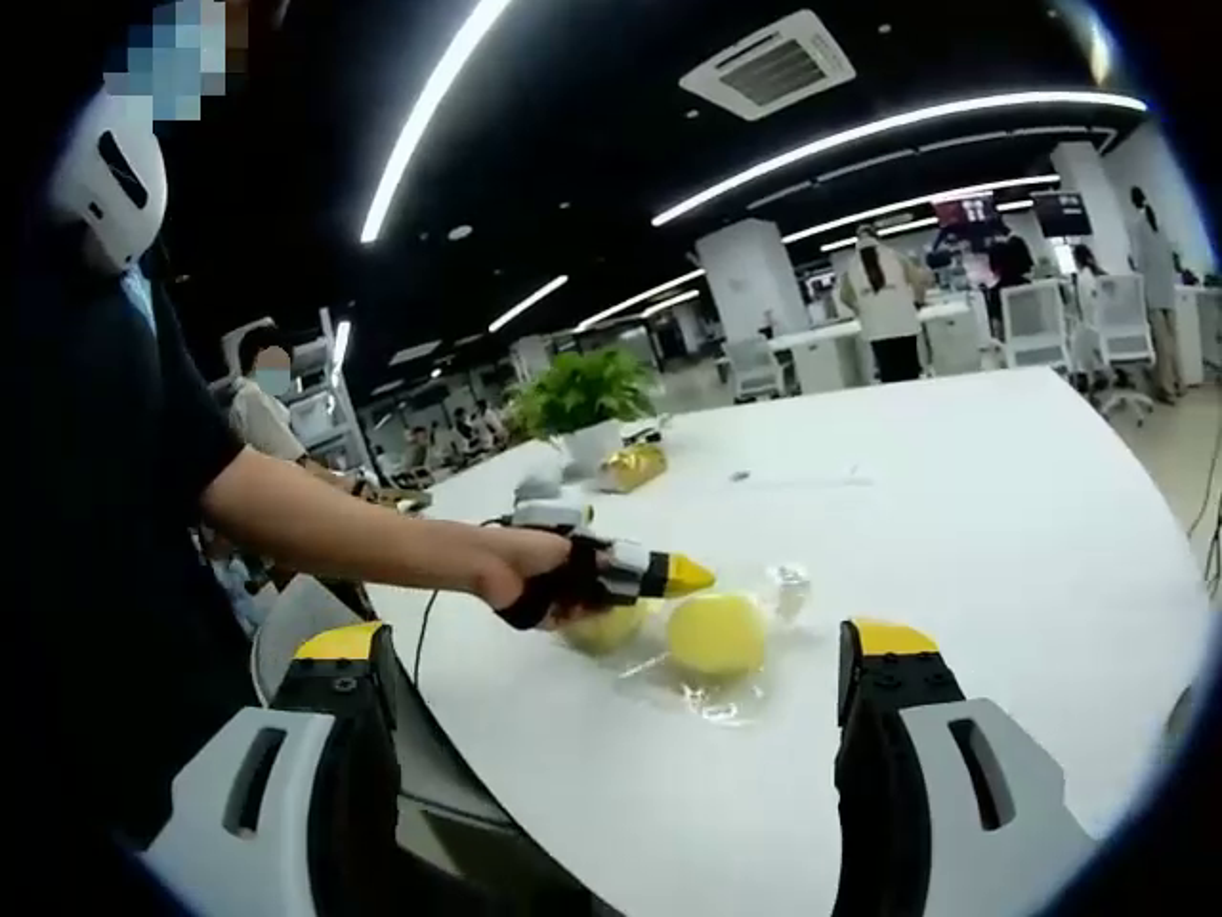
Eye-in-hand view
Width of the potted plant located at x=581, y=398 please. (Unit: centimetres) Leave out the unit.
29.0
Which has more distance from the camera: the round yellow block located at x=720, y=639 or the potted plant located at x=581, y=398?
potted plant
Let me know the depth of the paler yellow-green block located at x=600, y=631. (Unit: centimetres) Leave out the unit.
36.8
